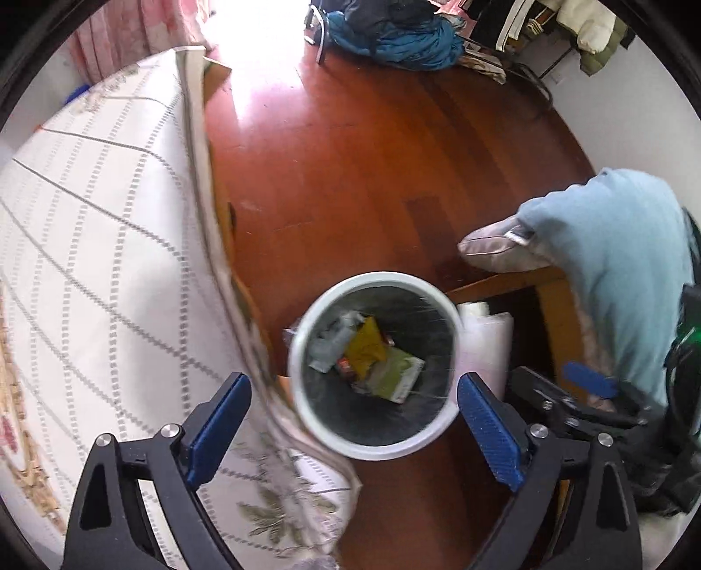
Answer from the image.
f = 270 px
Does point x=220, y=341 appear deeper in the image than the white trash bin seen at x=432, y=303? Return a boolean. false
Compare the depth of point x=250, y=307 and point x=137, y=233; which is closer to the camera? point x=137, y=233
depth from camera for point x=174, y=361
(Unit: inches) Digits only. 5.1
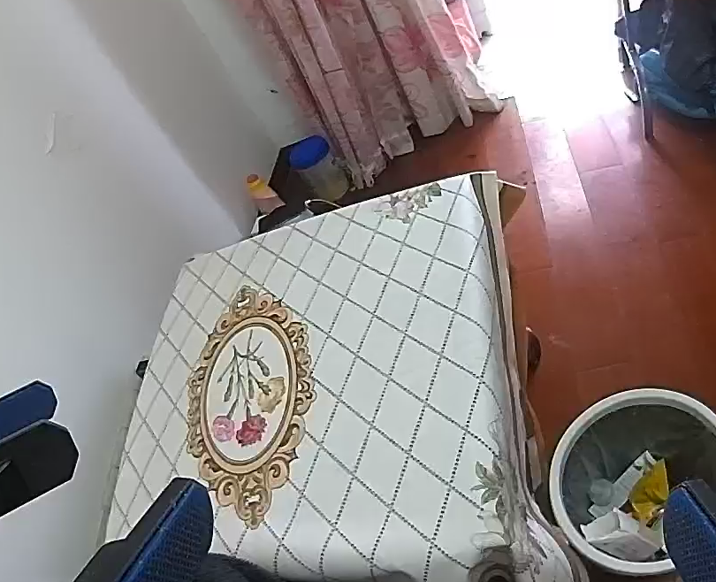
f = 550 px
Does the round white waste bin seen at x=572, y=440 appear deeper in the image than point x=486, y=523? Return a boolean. true
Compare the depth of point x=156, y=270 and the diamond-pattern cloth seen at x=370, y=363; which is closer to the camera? diamond-pattern cloth seen at x=370, y=363
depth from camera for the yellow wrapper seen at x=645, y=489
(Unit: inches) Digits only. 25.9
